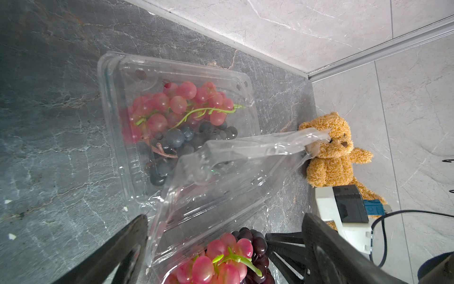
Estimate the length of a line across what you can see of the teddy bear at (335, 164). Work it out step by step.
Real size ~ 20.2 cm
Edge pixels: (306, 172), (373, 154)
Apparent size = sqrt((373 - 306)**2 + (172 - 154)**2) = 69 px
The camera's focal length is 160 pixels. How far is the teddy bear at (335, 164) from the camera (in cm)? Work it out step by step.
Depth = focal length * real size / apparent size = 160 * 20.2 / 69 = 46.8 cm
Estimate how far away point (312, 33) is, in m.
0.364
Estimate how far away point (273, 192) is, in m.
0.347
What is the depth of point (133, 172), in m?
0.173
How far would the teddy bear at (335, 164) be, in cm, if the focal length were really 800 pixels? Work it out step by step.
Depth = focal length * real size / apparent size = 800 * 20.2 / 69 = 234.2 cm
